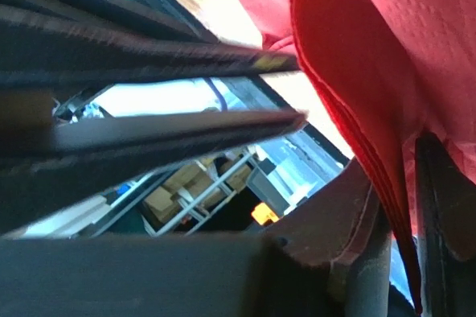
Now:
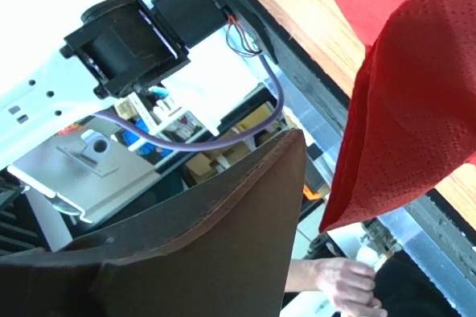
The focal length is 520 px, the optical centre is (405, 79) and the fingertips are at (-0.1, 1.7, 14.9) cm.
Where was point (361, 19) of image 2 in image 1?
[260, 4]
